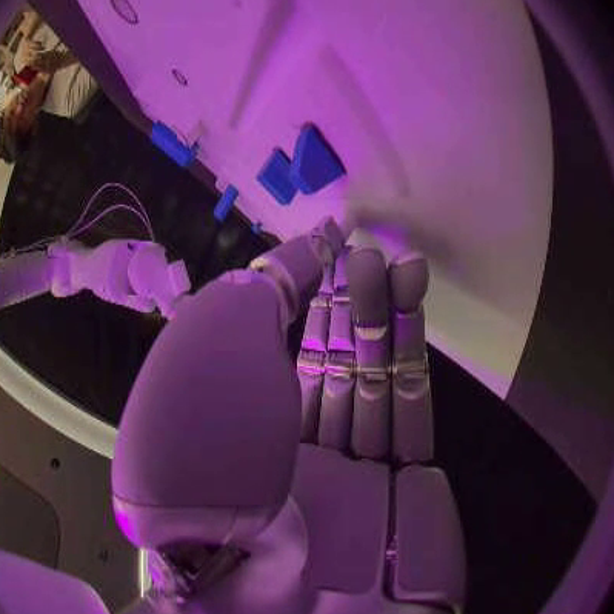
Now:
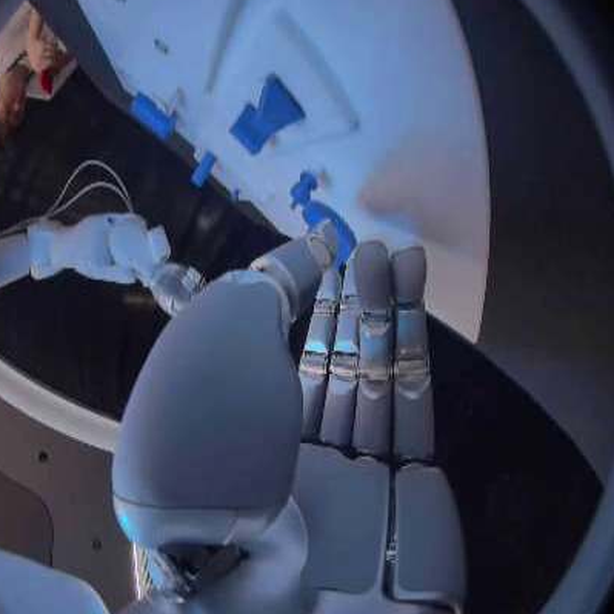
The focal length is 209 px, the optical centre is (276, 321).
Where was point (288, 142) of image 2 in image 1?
[323, 197]
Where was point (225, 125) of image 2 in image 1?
[251, 169]
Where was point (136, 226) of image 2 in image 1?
[156, 256]
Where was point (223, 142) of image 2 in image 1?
[249, 184]
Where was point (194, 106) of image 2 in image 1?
[217, 141]
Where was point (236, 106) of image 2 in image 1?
[264, 149]
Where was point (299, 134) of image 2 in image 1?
[337, 191]
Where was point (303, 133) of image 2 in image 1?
[342, 190]
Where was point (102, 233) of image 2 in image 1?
[122, 258]
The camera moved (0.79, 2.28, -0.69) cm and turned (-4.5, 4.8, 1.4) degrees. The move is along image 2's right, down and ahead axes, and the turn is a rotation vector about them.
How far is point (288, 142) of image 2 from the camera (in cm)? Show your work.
Same point in image 1: (323, 197)
Lens distortion: too large to triangulate
Depth ≈ 11.4 cm
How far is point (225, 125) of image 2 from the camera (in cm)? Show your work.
Same point in image 1: (251, 169)
Lens distortion: too large to triangulate
Depth ≈ 15.0 cm
